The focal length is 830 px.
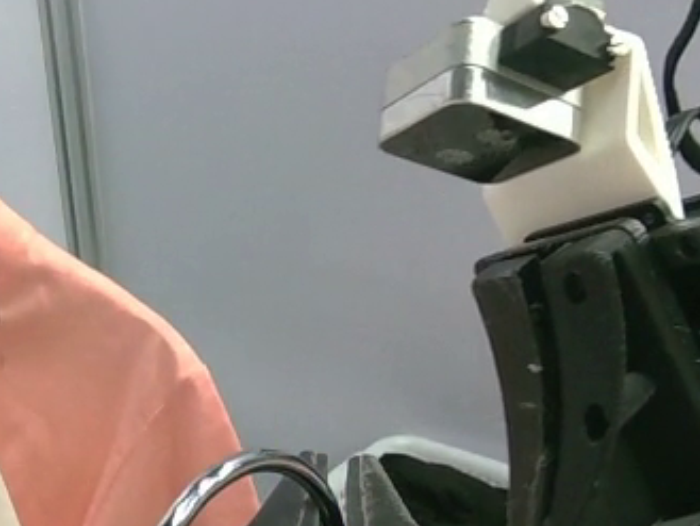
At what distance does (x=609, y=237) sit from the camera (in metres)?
0.197

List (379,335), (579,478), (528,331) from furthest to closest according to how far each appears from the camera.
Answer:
(379,335)
(528,331)
(579,478)

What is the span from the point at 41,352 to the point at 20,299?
0.109 feet

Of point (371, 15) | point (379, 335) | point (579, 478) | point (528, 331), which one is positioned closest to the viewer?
point (579, 478)

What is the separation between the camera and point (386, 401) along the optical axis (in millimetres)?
849

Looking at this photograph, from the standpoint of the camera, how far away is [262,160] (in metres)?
0.844

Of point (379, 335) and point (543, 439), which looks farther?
point (379, 335)

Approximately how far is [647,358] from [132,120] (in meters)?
0.787

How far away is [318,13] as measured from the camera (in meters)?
0.775

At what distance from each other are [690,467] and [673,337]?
3.5 cm

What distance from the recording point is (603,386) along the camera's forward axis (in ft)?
0.641

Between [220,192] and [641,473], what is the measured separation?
0.715 meters

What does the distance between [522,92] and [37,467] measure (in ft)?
1.329

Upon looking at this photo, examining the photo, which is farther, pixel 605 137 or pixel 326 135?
pixel 326 135

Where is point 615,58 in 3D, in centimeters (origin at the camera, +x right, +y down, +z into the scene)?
(6.6, -5.0, 21.1)

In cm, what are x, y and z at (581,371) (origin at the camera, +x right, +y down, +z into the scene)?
(5.7, 2.7, 20.1)

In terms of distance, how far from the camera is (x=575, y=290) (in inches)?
8.04

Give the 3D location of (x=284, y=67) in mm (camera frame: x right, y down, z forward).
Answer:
(-62, -181, 805)

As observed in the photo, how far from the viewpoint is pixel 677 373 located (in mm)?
197

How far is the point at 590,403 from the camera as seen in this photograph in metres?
0.198

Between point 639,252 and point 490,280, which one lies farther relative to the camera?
point 490,280

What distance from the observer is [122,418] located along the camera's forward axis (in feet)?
1.559

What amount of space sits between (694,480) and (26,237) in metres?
0.384
